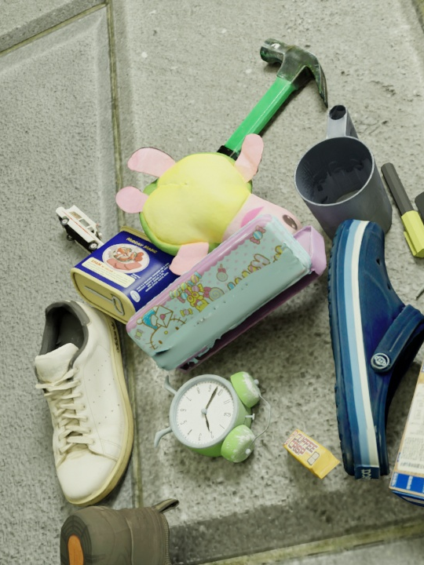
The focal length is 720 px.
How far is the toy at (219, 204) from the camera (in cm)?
82.6
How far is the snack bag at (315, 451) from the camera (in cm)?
68.5
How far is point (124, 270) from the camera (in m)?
0.826
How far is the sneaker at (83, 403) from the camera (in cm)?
80.7
